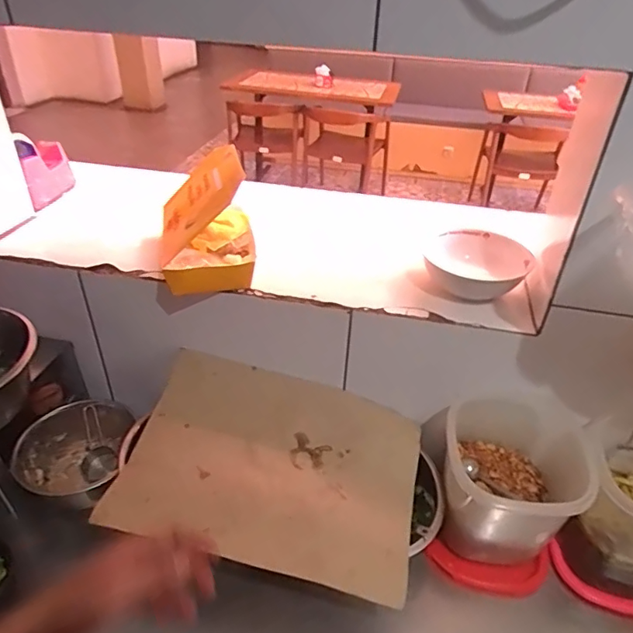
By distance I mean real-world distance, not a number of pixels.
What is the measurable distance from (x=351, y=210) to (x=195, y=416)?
527 mm

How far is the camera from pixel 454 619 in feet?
2.102

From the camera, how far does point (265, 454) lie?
69.3cm

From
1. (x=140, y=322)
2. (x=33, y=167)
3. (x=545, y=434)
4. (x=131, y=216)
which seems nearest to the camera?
(x=545, y=434)

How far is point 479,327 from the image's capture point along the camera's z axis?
654mm

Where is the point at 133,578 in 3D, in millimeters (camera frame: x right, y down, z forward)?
(-153, 219, 426)

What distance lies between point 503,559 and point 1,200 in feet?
4.734

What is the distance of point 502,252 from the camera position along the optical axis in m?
0.747

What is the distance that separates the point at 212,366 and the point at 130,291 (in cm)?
16.5

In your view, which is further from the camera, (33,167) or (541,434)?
(33,167)

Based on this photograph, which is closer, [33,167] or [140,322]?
[140,322]

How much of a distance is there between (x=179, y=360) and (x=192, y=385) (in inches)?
2.36

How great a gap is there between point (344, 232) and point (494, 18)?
2.065 ft

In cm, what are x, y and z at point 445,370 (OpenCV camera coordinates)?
(17.9, 7.5, 70.4)

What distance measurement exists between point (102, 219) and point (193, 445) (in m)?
0.734

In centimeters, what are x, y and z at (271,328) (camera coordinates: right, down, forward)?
(-6.5, 1.8, 74.0)

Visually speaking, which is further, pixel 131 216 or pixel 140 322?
pixel 131 216

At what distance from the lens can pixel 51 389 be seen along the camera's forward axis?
2.730ft

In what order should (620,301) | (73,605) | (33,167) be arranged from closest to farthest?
(73,605) < (620,301) < (33,167)

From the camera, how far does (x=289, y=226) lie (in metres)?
1.095

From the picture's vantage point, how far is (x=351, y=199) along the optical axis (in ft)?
3.379

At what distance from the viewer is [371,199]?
1.011 meters

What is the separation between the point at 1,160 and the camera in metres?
1.205
